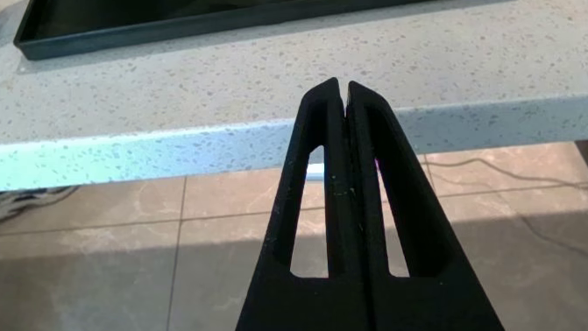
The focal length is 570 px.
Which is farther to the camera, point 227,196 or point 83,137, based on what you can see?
point 227,196

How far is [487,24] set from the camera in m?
0.380

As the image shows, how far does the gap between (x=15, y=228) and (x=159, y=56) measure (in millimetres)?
1215

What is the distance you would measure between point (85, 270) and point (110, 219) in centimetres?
14.4

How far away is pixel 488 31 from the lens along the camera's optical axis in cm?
37.6

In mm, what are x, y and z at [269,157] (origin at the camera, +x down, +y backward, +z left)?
(-6, -346, 15)

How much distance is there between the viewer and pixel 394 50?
37.1 centimetres

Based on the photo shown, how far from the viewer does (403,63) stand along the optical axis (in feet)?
1.182

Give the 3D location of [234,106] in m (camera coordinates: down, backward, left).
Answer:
(-0.037, -0.345, 0.036)

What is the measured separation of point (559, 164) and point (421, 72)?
3.761 feet

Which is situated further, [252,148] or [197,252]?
[197,252]

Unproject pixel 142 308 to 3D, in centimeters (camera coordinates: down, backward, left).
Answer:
(30.7, -125.0, 32.8)

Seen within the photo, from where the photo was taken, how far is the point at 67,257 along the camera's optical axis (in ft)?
4.435

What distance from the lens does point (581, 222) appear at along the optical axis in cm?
125.8

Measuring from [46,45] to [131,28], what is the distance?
0.059 metres

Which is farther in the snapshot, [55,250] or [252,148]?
[55,250]

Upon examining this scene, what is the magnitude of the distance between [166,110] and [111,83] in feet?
0.168

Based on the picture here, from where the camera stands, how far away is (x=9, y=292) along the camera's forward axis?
4.273 feet

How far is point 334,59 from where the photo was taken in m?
0.369

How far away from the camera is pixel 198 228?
4.509 ft

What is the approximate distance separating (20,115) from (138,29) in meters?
0.095
